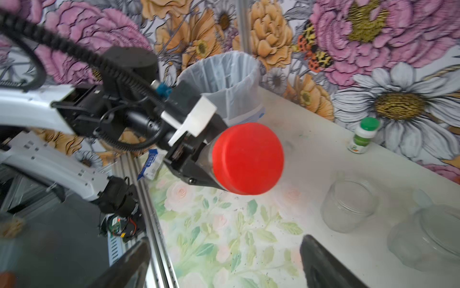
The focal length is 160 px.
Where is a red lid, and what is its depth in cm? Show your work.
Pixel: (248, 157)
Endpoints: (212, 159), (283, 158)
Span in pixels = sqrt((283 - 212)^2 + (159 - 158)^2) = 71 px
True span: about 6.7 cm
Distance = focal length * true span / span in pixels = 160 * 6.7 / 71 = 15.1 cm
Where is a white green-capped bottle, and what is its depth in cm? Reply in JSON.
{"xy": [366, 130], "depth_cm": 44.9}
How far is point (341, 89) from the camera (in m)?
0.541
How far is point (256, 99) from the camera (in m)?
0.430
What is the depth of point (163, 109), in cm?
16.7
